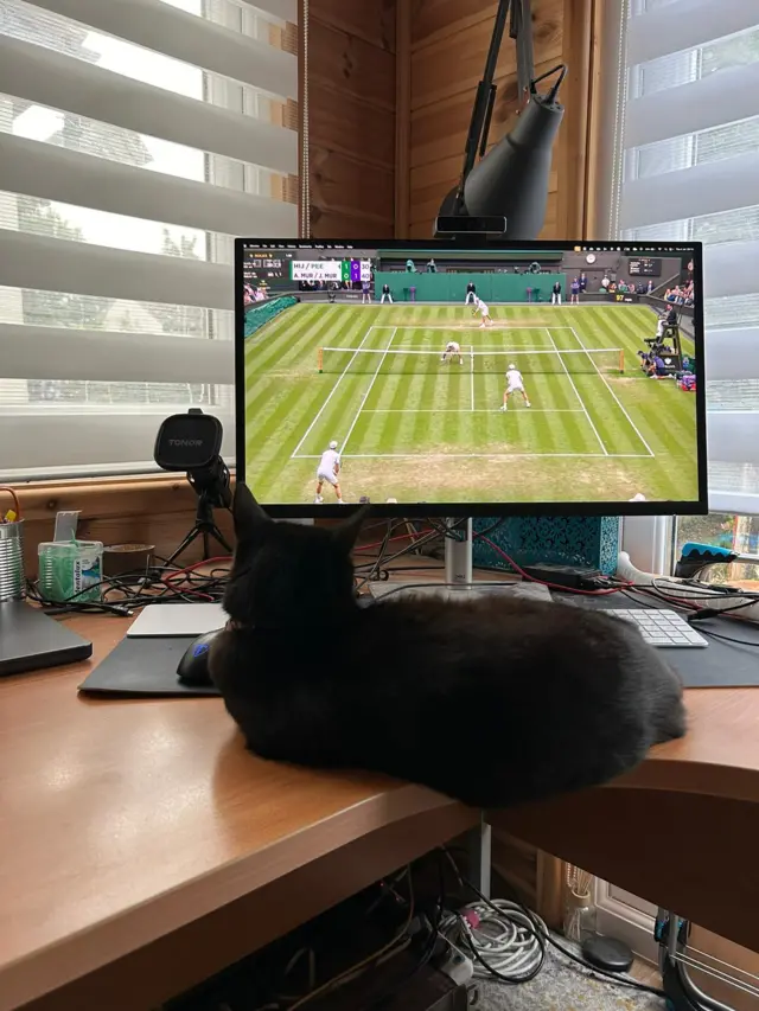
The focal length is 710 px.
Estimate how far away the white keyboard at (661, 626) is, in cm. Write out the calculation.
Opposite edges: (602, 610), (708, 645)
True size ≈ 14.5 cm
Size in pixels = √((708 - 602)² + (645 - 610)²) = 112 px
Depth = focal length · true size / size in pixels = 710 · 14.5 / 112 = 91.9 cm
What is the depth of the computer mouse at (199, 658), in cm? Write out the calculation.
Opposite edges: (203, 634), (194, 687)
True size ≈ 5.8 cm
Size in pixels = √((203 - 194)² + (687 - 634)²) = 54 px
Depth = focal length · true size / size in pixels = 710 · 5.8 / 54 = 76.3 cm
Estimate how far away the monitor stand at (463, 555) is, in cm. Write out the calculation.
Opposite edges: (367, 587), (547, 587)
True size ≈ 28.2 cm
Size in pixels = 547 - 367 = 180 px
Depth = focal length · true size / size in pixels = 710 · 28.2 / 180 = 111.2 cm
